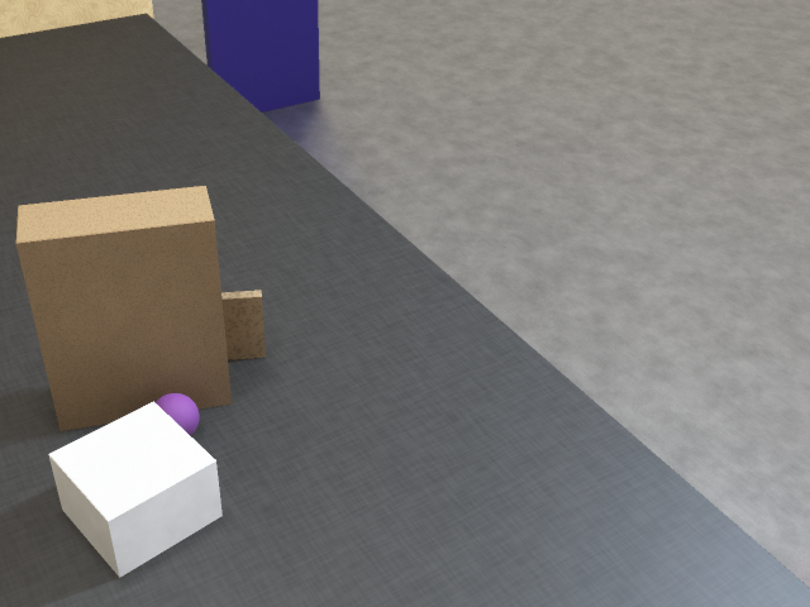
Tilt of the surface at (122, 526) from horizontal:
90 degrees
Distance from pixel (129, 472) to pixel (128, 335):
0.136 m
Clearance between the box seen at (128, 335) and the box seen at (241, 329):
0.007 m
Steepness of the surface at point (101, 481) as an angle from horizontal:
0 degrees
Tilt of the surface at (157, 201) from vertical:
90 degrees
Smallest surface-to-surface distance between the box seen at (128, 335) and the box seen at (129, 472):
0.053 m
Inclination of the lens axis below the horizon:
36 degrees
